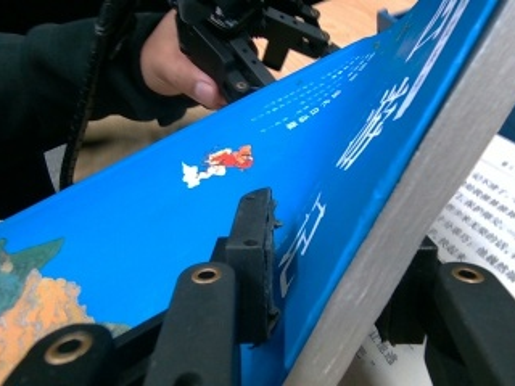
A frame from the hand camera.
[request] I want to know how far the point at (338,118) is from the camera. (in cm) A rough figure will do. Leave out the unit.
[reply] 16
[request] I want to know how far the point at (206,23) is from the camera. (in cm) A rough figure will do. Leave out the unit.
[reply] 22
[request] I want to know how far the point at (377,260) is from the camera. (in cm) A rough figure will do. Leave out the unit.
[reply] 7
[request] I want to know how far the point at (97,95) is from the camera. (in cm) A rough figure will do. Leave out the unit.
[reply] 31
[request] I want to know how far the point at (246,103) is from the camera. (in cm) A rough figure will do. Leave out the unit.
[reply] 19
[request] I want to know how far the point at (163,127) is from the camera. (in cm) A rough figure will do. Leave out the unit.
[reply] 39
